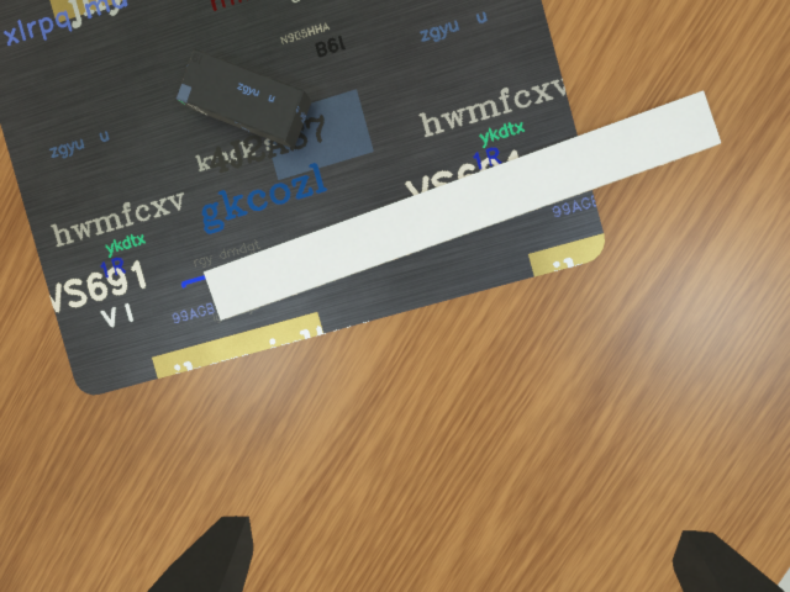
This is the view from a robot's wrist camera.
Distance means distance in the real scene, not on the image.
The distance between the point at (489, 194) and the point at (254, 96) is 4.4in.
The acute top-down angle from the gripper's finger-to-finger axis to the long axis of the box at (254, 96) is 21 deg.
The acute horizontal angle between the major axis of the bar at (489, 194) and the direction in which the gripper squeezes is 20 deg.
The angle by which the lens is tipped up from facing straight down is 5 deg.
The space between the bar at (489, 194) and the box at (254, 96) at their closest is 1.6in.
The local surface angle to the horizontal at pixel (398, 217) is 0 deg.
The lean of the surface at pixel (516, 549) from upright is 90 deg.
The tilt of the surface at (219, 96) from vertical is 90 deg.
